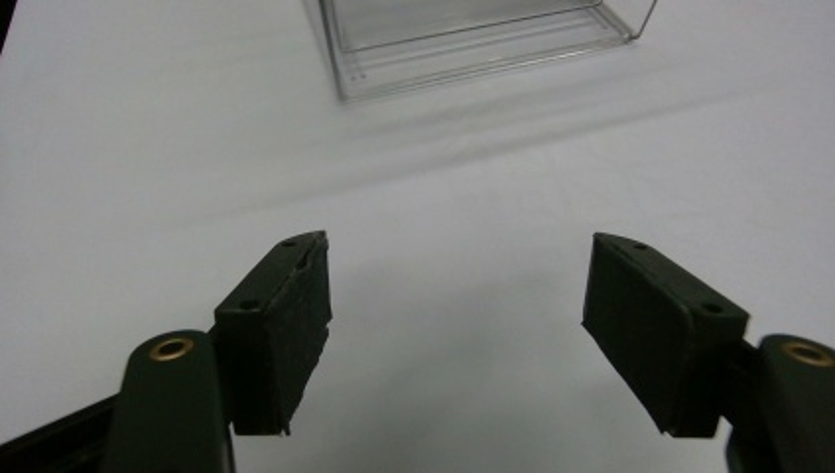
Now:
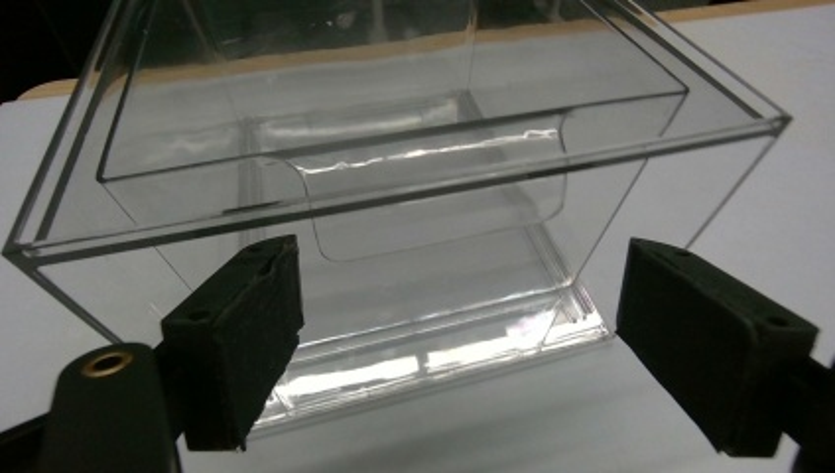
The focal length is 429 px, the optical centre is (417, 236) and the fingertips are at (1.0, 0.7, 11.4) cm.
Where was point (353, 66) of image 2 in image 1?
out of view
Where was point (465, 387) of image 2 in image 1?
[518, 72]
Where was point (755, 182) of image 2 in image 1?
out of view
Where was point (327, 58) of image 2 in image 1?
out of view
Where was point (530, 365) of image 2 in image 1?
[569, 59]
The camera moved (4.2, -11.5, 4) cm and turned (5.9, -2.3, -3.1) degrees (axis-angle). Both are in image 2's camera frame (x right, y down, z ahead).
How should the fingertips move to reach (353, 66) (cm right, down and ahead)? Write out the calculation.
Match in image 1: out of view, so can't triangulate
Estimated depth ~ 26.5 cm
Right of the camera = (x - centre x) * depth / focal length = (353 - 417) * 26.5 / 429 = -4.0 cm
Down from the camera = (y - centre y) * depth / focal length = (66 - 236) * 26.5 / 429 = -10.5 cm
From the fingertips = (right, down, depth) - fingertips = (-4.0, -10.5, 26.5) - (1.0, 0.7, 11.4) = (-5.0, -11.2, 15.1) cm
Is that point where the fingertips would close? no
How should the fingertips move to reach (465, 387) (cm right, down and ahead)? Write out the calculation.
Match in image 1: (518, 72)
Lens distortion: small
Without the rotation = (518, 72) rotated by (-5.9, 2.3, 3.1) degrees = (540, 125)
Shift in y = 125 - 387 = -262 px
Pixels from centre = 125 - 236 = -111 px
Depth = (focal length * move down - pixels from centre * move ahead) / shift = (429 * (-11.5) - (-111) * 4) / (-262) = (-4933.5 - (-444)) / (-262) = -4489.5 / (-262) = 17.1 cm
Right of the camera = (x - centre x) * depth / focal length = (465 - 417) * 17.1 / 429 = 1.9 cm
Down from the camera = (y - centre y) * depth / focal length = (387 - 236) * 17.1 / 429 = 6.0 cm
From the fingertips = (right, down, depth) - fingertips = (1.9, 6.0, 17.1) - (1.0, 0.7, 11.4) = (0.9, 5.3, 5.7) cm
Is that point where the fingertips would close? no
